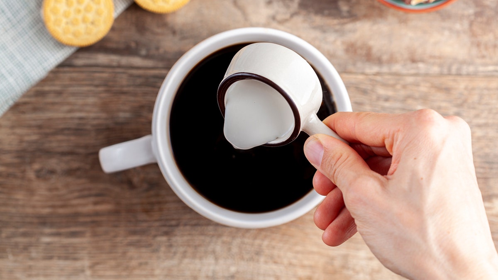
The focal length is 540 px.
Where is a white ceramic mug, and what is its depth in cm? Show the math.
Position in the image: (162, 135)
Opposite edges: (105, 171), (316, 49)
Span in the image = sqrt((316 - 105)^2 + (171 - 49)^2) = 244 px
Physical span ≈ 12.2 cm
Depth = focal length * physical span / span in the image = 540 * 12.2 / 244 = 27.0 cm
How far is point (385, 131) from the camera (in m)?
0.228
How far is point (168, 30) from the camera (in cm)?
31.6
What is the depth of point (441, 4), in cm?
30.9
